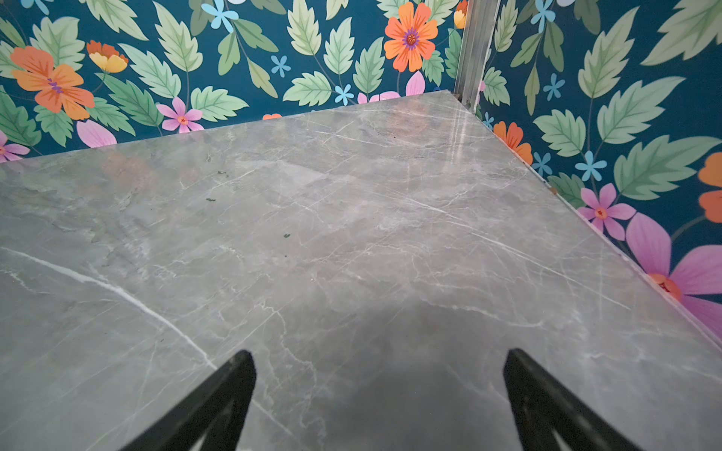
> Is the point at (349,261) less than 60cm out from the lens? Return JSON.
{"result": true}
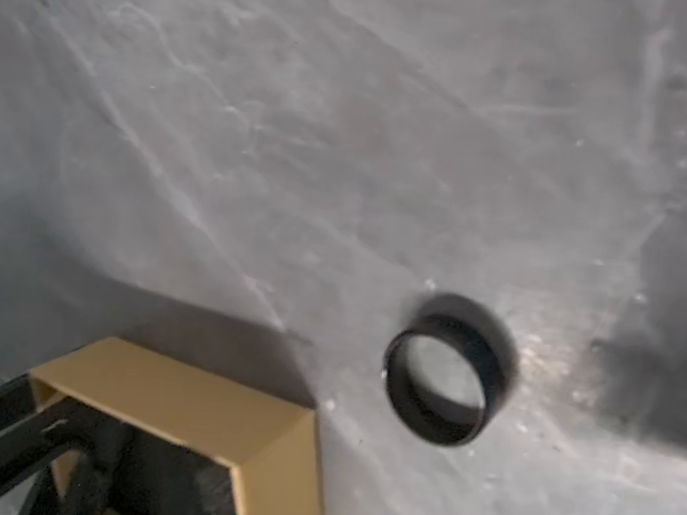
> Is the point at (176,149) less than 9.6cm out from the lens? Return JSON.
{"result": false}
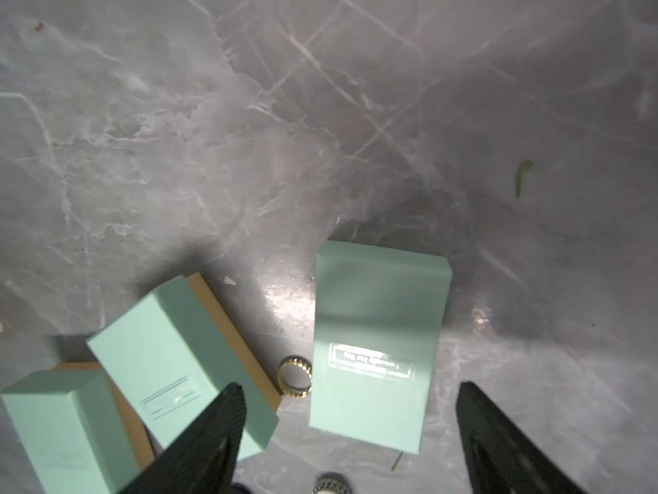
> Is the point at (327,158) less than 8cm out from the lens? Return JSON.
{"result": false}
